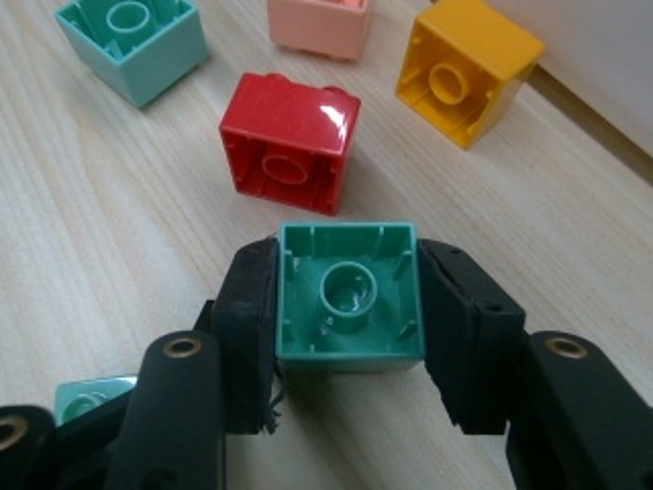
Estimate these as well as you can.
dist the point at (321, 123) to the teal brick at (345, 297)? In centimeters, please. approximately 4.3 cm
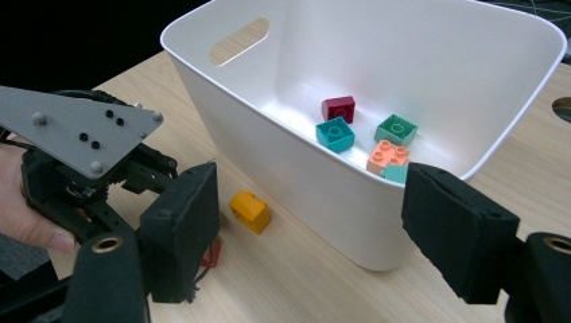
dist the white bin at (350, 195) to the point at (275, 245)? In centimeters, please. approximately 13.6 cm
